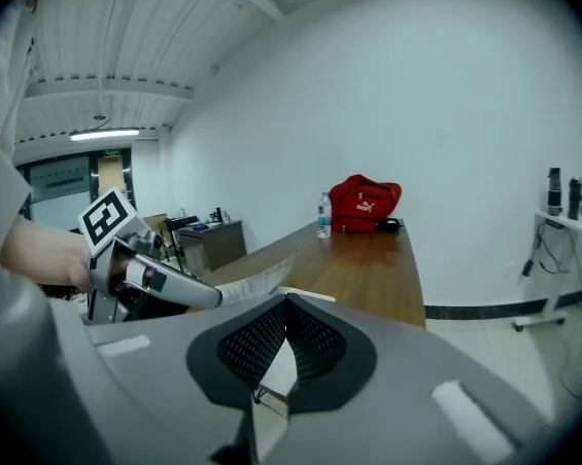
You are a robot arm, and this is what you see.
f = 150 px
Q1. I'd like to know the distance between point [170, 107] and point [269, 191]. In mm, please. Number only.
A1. 2906

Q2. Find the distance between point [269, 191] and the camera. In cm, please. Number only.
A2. 132.8

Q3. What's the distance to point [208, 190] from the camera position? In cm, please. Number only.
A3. 190.9

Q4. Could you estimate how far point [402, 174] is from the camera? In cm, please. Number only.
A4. 74.2

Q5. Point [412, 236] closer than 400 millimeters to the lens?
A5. No.

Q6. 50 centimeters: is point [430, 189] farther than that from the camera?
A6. Yes.

